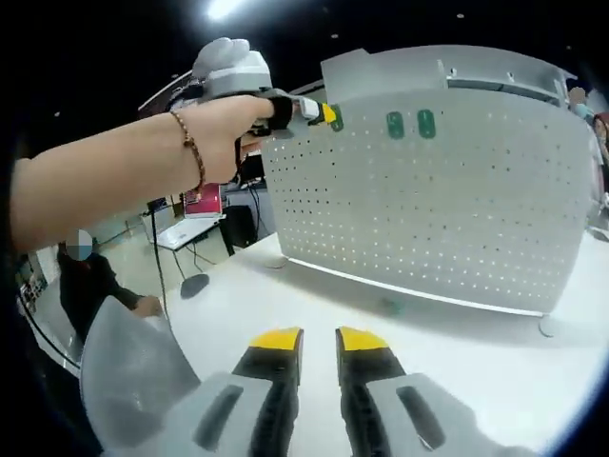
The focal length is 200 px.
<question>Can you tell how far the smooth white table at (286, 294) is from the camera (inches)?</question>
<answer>Roughly 17.0 in.</answer>
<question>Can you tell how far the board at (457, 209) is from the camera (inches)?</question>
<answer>Roughly 10.0 in.</answer>
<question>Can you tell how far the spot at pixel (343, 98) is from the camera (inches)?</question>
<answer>Roughly 97.7 in.</answer>
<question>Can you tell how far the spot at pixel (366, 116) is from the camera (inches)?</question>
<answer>Roughly 11.3 in.</answer>
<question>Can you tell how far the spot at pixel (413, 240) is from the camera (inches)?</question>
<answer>Roughly 12.7 in.</answer>
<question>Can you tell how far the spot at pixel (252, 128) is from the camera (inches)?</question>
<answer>Roughly 7.6 in.</answer>
